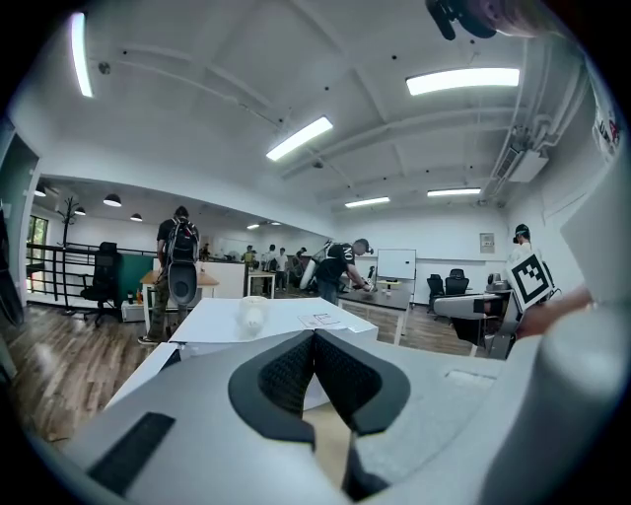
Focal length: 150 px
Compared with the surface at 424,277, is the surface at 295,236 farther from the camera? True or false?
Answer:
true
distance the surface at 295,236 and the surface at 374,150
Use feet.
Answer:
In the real scene, the surface at 295,236 and the surface at 374,150 are separated by 13ft, point to point.
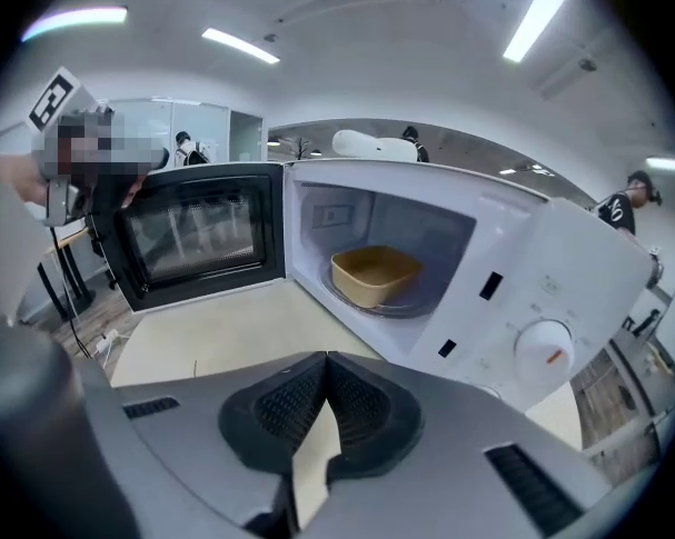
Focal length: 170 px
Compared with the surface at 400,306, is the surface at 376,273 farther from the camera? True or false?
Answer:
true
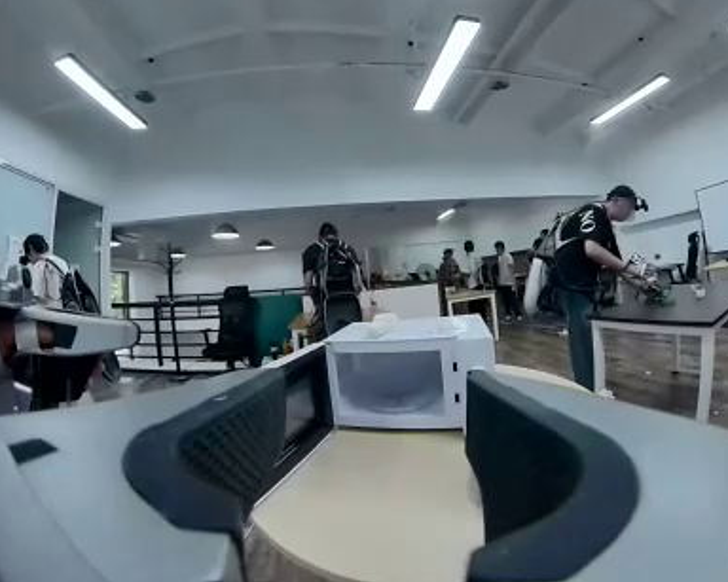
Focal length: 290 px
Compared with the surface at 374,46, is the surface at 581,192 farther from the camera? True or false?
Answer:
true
